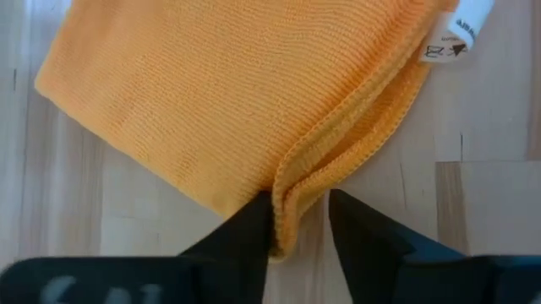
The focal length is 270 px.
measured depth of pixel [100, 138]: 17.0 centimetres.
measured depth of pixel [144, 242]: 15.2 centimetres.
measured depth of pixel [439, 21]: 9.5 centimetres.
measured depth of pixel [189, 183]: 11.9 centimetres.
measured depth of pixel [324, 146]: 10.5 centimetres.
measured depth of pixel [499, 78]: 10.0 centimetres.
